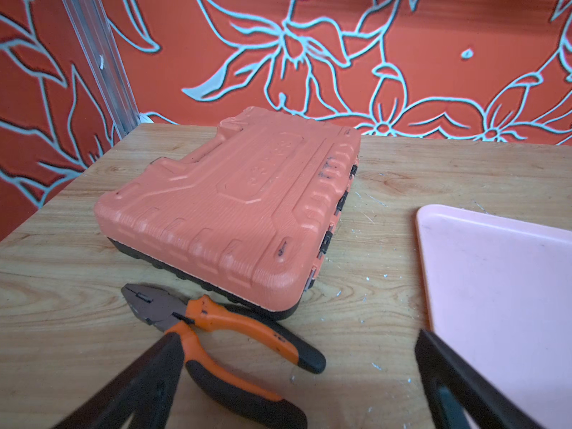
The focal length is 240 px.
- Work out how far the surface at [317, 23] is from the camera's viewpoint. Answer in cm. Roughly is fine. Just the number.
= 39
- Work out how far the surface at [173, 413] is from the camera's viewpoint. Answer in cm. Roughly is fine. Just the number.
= 15
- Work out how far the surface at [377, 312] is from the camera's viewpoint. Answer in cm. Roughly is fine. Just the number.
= 20
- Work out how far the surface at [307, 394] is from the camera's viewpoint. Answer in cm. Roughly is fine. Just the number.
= 16
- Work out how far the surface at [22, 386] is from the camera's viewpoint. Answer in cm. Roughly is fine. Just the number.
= 17
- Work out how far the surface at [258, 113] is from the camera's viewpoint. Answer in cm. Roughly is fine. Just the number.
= 36
